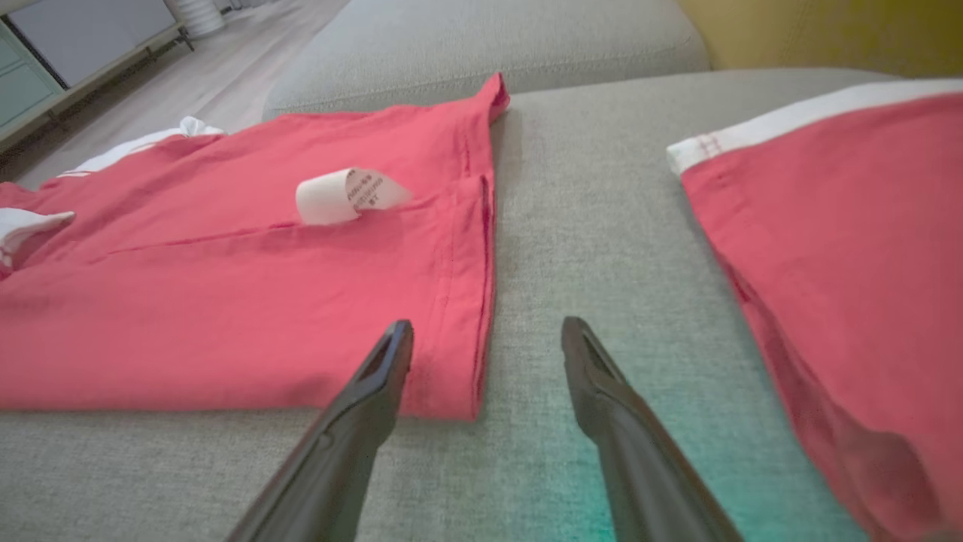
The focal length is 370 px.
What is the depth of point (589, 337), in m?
0.096
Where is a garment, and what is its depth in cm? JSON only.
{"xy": [226, 300], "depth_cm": 15.1}
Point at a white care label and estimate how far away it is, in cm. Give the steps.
Pixel: (350, 194)
Endpoints: (297, 209), (395, 181)
Span in pixels = sqrt((395 - 297)**2 + (209 - 181)**2) = 102 px
True span ~ 4.3 cm
Distance = focal length * true span / span in pixels = 370 * 4.3 / 102 = 15.6 cm
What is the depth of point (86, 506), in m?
0.112
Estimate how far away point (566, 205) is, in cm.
16.4
